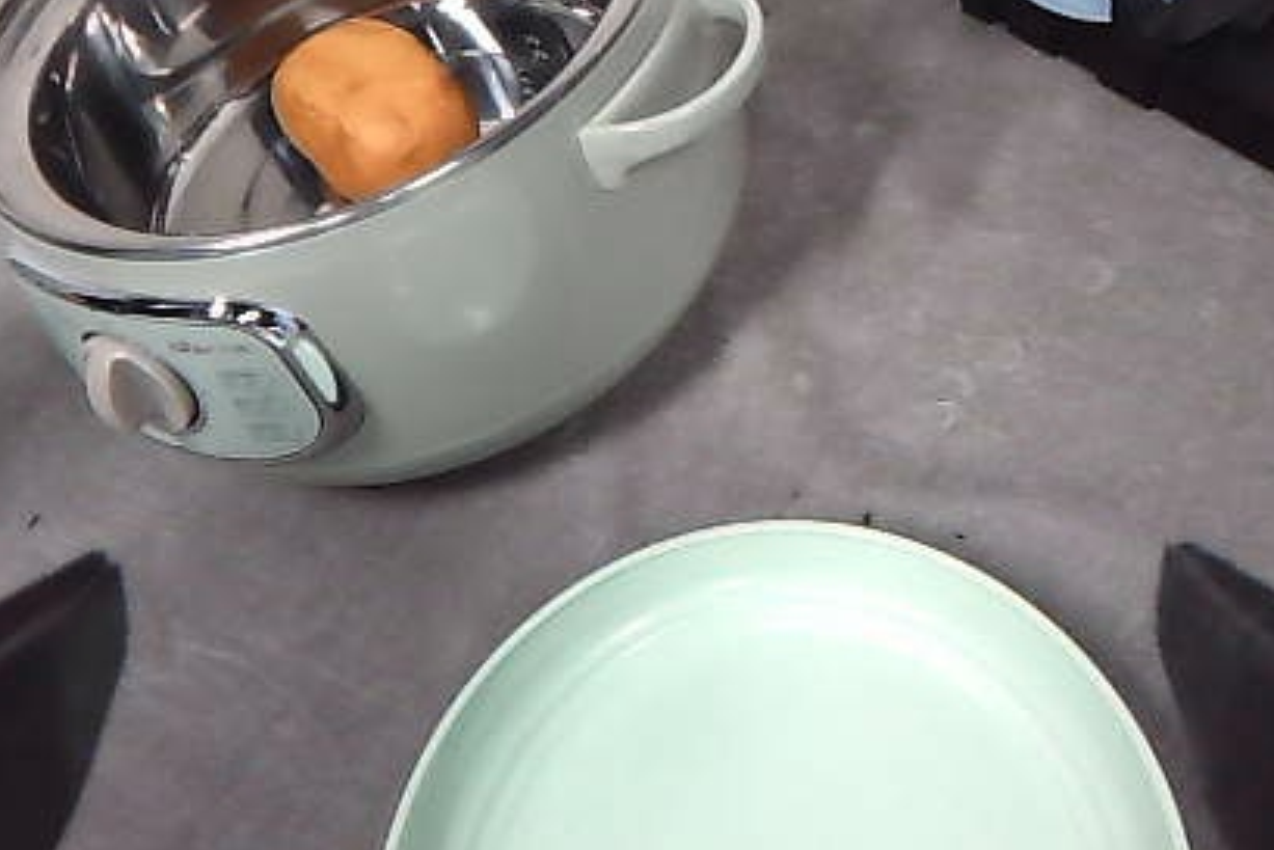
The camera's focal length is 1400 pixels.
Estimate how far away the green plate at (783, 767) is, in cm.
35.8
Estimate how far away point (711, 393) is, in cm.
47.6
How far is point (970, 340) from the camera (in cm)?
46.5
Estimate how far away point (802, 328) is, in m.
0.484
